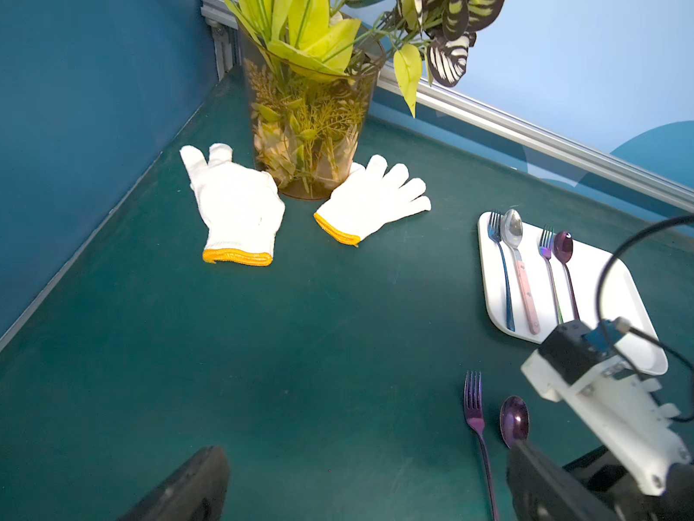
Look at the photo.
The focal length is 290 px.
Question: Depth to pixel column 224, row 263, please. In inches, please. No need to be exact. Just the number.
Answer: 13

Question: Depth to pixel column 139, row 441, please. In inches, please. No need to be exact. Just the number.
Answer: 10

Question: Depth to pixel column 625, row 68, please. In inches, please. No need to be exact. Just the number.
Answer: 18

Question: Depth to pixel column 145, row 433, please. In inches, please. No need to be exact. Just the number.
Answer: 10

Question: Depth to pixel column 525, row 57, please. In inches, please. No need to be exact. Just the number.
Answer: 19

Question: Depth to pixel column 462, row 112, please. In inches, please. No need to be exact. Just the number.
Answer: 20

